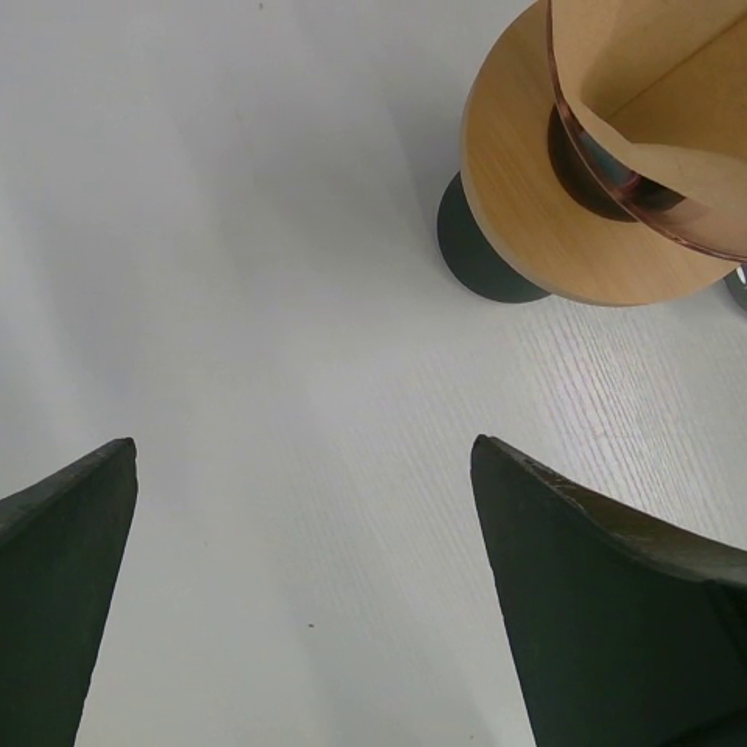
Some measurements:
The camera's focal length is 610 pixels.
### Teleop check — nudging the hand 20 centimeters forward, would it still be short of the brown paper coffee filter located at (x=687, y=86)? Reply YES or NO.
NO

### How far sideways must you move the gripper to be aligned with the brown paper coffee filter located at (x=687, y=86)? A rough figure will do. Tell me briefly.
Around 13 centimeters right.

